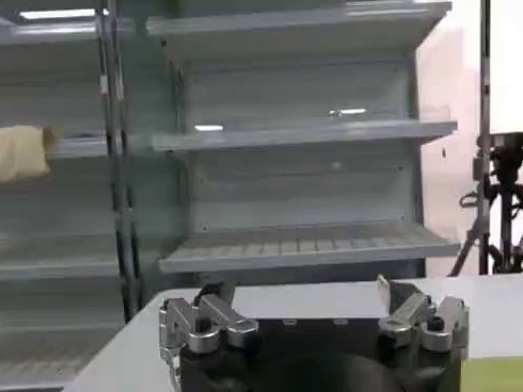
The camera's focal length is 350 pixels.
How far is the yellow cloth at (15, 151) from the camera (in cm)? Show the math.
Real size ≈ 15.2 cm
Opposite edges: (12, 127), (19, 179)
Size in pixels = sqrt((19 - 12)^2 + (179 - 127)^2) = 52 px
Distance = focal length * real size / size in pixels = 350 * 15.2 / 52 = 102.3 cm
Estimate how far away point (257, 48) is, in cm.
123.0
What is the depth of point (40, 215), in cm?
138.5
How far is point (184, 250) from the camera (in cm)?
115.8
